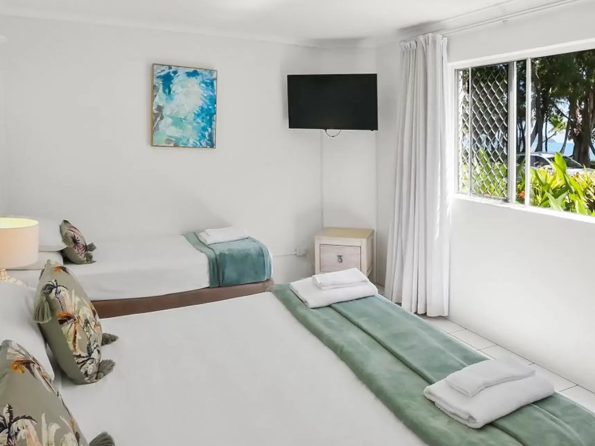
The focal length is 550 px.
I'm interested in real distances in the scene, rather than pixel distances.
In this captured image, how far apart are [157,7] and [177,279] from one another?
6.51 ft

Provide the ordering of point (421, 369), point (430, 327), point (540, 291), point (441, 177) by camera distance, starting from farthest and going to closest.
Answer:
point (441, 177) → point (540, 291) → point (430, 327) → point (421, 369)

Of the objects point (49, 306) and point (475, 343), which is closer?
point (49, 306)

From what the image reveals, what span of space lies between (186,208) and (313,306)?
8.32 ft

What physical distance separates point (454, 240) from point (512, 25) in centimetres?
168

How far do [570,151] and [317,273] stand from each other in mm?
2365

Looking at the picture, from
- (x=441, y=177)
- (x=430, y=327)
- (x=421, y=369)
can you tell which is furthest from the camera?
(x=441, y=177)

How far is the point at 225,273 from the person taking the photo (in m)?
4.16

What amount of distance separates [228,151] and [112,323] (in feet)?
8.59

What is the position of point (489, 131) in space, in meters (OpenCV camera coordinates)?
(1.53, -0.72, 4.26)

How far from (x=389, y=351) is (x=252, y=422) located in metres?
0.69

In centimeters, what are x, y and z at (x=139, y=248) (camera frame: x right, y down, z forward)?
(-120, 20, 439)

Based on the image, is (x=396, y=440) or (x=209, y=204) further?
(x=209, y=204)

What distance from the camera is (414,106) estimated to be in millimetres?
4582

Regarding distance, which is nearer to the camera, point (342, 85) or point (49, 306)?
point (49, 306)

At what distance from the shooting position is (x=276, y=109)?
17.4ft

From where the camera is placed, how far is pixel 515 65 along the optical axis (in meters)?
3.91

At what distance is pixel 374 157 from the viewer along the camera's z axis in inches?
213

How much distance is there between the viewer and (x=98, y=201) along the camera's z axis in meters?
4.79

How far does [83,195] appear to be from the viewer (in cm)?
474

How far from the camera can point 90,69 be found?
4.69 m

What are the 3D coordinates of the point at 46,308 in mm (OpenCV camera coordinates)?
(-917, 317, 2127)

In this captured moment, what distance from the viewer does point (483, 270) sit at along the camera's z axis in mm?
4103
